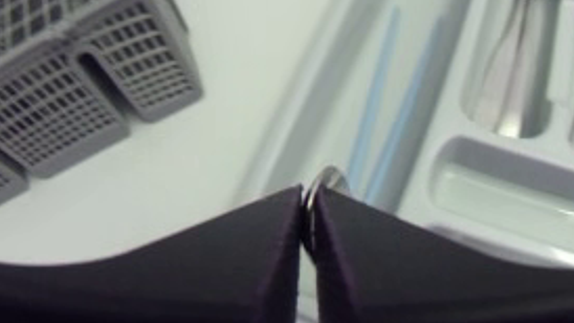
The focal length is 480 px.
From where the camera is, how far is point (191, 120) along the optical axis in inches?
13.26

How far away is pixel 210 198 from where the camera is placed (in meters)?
0.31

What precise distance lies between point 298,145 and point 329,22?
0.08 metres

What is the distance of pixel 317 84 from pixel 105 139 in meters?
0.16

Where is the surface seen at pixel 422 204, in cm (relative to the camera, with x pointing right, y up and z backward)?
(6.8, -2.3, -23.7)

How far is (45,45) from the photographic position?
0.815ft

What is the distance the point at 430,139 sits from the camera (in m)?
0.25

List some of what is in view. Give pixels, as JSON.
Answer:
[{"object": "slim metal utensil", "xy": [325, 179]}]

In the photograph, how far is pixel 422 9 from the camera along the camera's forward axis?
1.111 ft

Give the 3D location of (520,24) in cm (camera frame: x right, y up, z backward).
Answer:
(17.4, 9.7, -31.2)

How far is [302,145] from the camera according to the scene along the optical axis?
29.1cm

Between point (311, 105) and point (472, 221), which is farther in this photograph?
point (311, 105)

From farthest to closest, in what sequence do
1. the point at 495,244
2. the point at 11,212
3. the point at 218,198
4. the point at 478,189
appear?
1. the point at 11,212
2. the point at 218,198
3. the point at 478,189
4. the point at 495,244

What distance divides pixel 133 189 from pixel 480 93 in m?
0.25

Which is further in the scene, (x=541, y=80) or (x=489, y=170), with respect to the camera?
(x=541, y=80)

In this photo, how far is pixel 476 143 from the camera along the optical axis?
0.24 meters

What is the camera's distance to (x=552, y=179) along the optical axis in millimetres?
235

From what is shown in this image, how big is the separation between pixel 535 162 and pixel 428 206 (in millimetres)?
64
